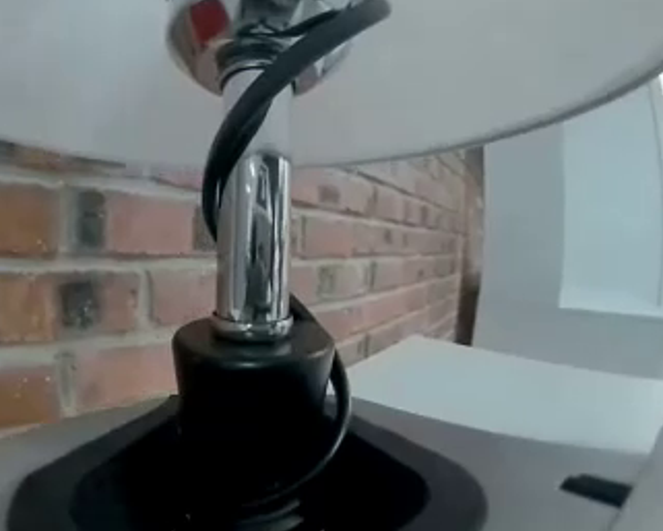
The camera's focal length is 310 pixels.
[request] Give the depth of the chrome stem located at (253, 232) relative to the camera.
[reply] around 7.2 centimeters
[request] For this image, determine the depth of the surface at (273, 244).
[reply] around 7.4 centimeters
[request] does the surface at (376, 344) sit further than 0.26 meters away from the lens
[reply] yep
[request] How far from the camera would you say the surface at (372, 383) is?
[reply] around 39.8 centimeters
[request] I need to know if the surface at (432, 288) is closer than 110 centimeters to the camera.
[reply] yep
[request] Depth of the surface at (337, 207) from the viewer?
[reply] around 41.4 centimeters
